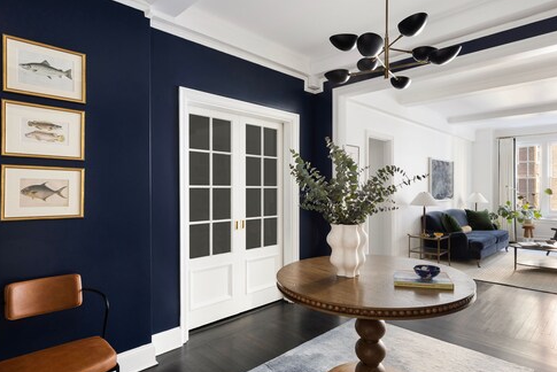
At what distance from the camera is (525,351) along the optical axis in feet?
8.79

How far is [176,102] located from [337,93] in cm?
202

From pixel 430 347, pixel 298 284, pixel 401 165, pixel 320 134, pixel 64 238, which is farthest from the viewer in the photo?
pixel 401 165

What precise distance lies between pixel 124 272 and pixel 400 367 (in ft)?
7.25

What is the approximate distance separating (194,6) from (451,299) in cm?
305

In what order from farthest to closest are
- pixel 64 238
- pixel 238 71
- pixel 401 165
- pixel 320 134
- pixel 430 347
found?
pixel 401 165
pixel 320 134
pixel 238 71
pixel 430 347
pixel 64 238

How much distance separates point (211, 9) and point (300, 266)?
2.40m

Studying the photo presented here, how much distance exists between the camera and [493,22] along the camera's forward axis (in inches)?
107

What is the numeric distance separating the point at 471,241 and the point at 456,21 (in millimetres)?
4321

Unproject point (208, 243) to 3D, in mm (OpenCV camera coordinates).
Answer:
(-698, 588, 3427)

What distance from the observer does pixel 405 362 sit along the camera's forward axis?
2538mm

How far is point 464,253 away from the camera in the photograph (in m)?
5.93

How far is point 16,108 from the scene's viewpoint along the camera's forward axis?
2.19 meters

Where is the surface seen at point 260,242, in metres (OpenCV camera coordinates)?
(-0.20, 0.67, 3.92)

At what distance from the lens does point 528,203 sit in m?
8.01

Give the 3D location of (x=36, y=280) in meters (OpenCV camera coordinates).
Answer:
(-1.49, 0.59, 2.17)

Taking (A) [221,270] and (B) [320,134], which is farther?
(B) [320,134]

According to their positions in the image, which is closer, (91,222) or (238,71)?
(91,222)

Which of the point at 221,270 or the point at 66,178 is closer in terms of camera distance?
the point at 66,178

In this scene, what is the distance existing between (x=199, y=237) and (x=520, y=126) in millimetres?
8748

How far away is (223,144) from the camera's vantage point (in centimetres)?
355

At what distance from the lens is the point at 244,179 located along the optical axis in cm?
373

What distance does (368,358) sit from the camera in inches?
79.8
